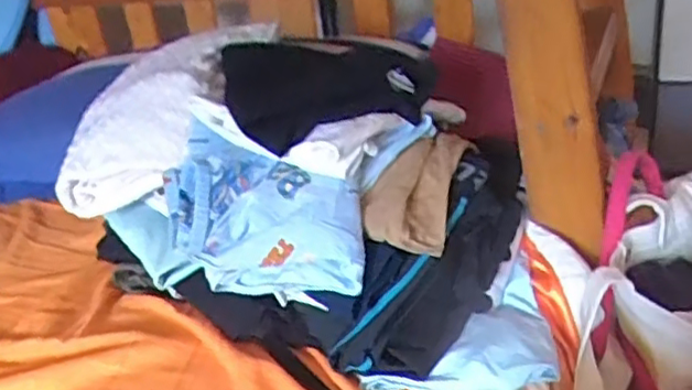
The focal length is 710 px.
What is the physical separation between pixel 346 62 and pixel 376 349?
27.5cm

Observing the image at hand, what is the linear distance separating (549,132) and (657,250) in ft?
0.57

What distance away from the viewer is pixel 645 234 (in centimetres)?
66.5

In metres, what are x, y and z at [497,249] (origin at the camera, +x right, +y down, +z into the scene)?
(0.139, 0.050, 0.646)

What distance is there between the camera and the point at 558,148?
64.6 centimetres

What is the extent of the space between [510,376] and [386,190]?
0.596 feet

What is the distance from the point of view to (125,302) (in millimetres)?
744

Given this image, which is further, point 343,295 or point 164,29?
point 164,29

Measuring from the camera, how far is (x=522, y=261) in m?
0.67

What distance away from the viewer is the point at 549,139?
0.63 meters

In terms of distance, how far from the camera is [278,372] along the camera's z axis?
59.4cm

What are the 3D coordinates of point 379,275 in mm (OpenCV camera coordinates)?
(28, 67, 584)

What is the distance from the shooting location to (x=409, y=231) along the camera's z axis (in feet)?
1.89

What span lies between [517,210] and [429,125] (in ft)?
0.38

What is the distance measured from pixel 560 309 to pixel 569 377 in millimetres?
60

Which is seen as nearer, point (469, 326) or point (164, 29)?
point (469, 326)

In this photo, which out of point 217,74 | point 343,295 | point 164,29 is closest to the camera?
point 343,295

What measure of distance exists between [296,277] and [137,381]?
0.627 feet

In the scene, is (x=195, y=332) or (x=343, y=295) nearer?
(x=343, y=295)

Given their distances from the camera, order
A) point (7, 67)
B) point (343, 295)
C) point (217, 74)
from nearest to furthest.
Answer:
point (343, 295) → point (217, 74) → point (7, 67)

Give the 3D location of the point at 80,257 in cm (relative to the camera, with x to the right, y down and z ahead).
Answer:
(-31.2, 7.3, 83.2)

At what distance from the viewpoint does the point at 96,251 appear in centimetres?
83.0

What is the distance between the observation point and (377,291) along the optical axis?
0.58 meters
